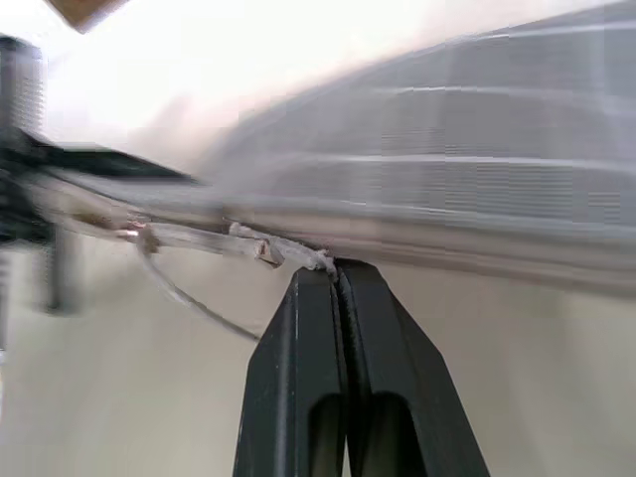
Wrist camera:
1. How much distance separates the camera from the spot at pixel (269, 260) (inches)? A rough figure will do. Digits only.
4
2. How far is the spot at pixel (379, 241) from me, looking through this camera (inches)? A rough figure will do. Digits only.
3
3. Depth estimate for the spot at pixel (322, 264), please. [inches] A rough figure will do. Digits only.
3
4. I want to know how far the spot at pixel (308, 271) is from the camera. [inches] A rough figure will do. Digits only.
3
